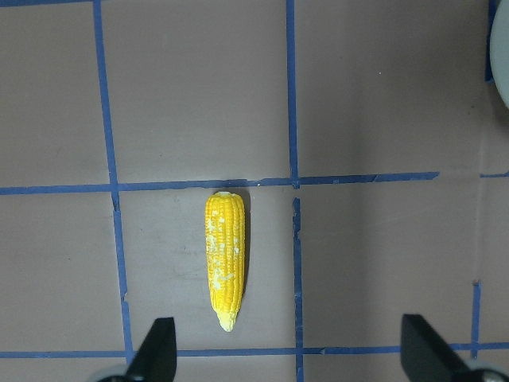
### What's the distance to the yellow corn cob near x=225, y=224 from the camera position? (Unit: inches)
17.3 in.

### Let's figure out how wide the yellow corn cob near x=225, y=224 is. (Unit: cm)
4.5 cm.

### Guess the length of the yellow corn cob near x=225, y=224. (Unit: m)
0.181 m.

